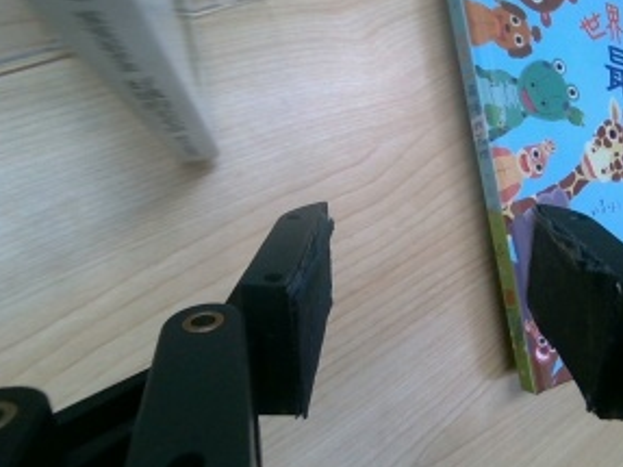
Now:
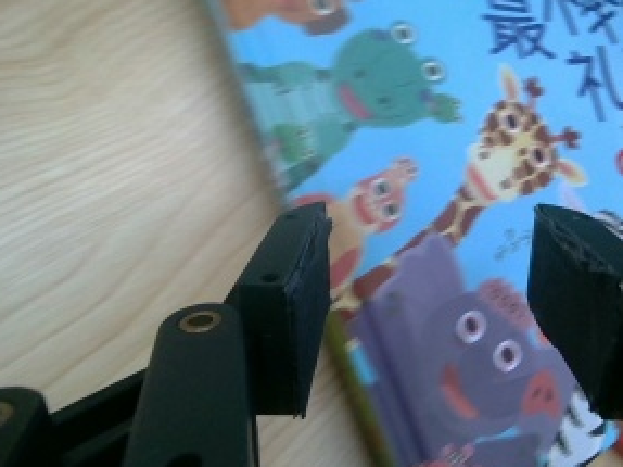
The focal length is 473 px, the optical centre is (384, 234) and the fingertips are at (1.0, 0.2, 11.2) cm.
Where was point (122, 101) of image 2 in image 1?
[397, 72]
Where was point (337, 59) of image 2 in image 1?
[522, 74]
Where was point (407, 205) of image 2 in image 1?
[547, 168]
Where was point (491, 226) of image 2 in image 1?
[592, 194]
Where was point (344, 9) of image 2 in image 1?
[530, 45]
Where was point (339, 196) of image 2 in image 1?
[514, 152]
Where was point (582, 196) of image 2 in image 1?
out of view
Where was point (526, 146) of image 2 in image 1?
[618, 151]
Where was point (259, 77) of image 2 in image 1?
[481, 74]
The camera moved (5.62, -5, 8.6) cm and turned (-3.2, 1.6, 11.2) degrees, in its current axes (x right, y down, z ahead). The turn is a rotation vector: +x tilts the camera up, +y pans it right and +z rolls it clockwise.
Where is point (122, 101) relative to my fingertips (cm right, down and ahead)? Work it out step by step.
In image 1: (397, 72)
Lens distortion: small
Corrected for the turn = (397, 72) rotated by (3.2, -1.6, -11.2) degrees = (349, 44)
Shift in x = 349 − 122 = 227 px
Pixels from centre = 349 − 384 = -35 px
Depth = (focal length × move right − pixels from centre × move ahead) / shift = (473 × 5.62 − (-35) × 8.6) / 227 = (2658.26 − (-301)) / 227 = 2959.26 / 227 = 13.0 cm
Right of the camera = (x − centre x) × depth / focal length = (122 − 384) × 13.0 / 473 = -7.2 cm
Down from the camera = (y − centre y) × depth / focal length = (101 − 234) × 13.0 / 473 = -3.7 cm
Offset = (right, down, depth) − fingertips = (-7.2, -3.7, 13.0) − (1.0, 0.2, 11.2) = (-8.2, -3.9, 1.8) cm
Would closing now pinch that exact spot? no
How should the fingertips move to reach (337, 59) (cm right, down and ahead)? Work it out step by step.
In image 1: (522, 74)
Lens distortion: small
Corrected for the turn = (522, 74) rotated by (3.2, -1.6, -11.2) degrees = (474, 22)
Shift in x = 474 − 337 = 137 px
Pixels from centre = 474 − 384 = 90 px
Depth = (focal length × move right − pixels from centre × move ahead) / shift = (473 × 5.62 − 90 × 8.6) / 137 = (2658.26 − 774) / 137 = 1884.26 / 137 = 13.8 cm
Right of the camera = (x − centre x) × depth / focal length = (337 − 384) × 13.8 / 473 = -1.4 cm
Down from the camera = (y − centre y) × depth / focal length = (59 − 234) × 13.8 / 473 = -5.1 cm
Offset = (right, down, depth) − fingertips = (-1.4, -5.1, 13.8) − (1.0, 0.2, 11.2) = (-2.4, -5.3, 2.6) cm
Would closing now pinch that exact spot? no
